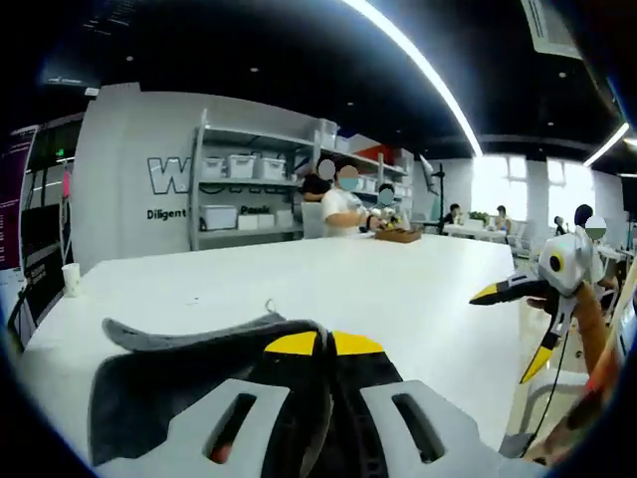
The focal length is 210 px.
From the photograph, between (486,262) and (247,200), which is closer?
(486,262)

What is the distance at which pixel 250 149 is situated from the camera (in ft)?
8.580

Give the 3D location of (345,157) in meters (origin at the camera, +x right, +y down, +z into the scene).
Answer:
(0.351, -1.233, 3.045)

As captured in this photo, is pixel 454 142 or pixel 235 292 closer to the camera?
pixel 235 292

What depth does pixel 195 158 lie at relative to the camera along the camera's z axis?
1.664 meters

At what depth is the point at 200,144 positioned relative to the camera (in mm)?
1661

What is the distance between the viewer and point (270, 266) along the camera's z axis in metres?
0.733

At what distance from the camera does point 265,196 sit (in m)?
2.915

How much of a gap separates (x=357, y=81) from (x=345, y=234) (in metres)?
2.249

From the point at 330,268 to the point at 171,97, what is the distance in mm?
2916

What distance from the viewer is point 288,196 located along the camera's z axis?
3.175 meters

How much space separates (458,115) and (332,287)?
3583 millimetres

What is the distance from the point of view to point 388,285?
0.561m

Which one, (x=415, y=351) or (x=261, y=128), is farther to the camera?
(x=261, y=128)

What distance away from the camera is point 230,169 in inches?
77.36

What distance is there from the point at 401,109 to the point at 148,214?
162.24 inches

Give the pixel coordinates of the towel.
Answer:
[199,349]

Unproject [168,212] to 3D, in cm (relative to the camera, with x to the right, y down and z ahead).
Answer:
(-185.5, -31.3, 202.8)
